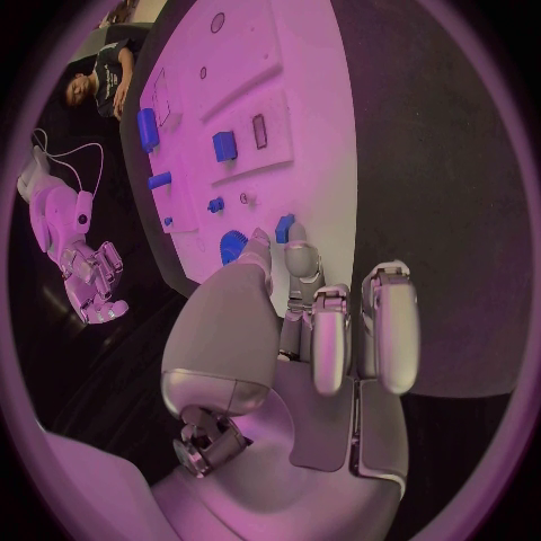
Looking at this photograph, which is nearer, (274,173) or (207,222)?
(274,173)

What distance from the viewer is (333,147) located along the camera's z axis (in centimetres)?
9.9

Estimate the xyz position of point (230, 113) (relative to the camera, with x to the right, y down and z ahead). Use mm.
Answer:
(-43, -128, 120)

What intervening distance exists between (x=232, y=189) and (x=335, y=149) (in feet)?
0.39

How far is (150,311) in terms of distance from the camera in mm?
779

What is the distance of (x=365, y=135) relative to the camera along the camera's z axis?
84 millimetres

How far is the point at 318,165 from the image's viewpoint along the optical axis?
0.365ft

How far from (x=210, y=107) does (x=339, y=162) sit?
0.14 m

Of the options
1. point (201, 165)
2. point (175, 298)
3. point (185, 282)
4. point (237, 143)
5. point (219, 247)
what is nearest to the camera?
point (237, 143)

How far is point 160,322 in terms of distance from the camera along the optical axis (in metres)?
0.73

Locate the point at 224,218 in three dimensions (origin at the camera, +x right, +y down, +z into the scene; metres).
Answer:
(-0.064, -0.056, 0.195)

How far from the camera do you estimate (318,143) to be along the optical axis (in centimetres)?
10.3

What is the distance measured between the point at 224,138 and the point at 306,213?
9.6 cm

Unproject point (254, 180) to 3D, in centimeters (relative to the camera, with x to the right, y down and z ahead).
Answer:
(-1.9, -7.4, 14.8)

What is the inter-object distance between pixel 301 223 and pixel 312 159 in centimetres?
4.9

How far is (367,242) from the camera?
0.386 ft

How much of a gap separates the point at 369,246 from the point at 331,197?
1.88 inches

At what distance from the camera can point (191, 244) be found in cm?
27.9

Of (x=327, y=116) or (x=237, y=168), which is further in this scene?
(x=237, y=168)

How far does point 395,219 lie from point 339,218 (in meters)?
0.05

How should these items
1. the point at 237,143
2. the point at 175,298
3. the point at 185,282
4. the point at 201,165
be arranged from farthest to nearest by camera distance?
the point at 175,298 → the point at 185,282 → the point at 201,165 → the point at 237,143

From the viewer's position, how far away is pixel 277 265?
0.18m
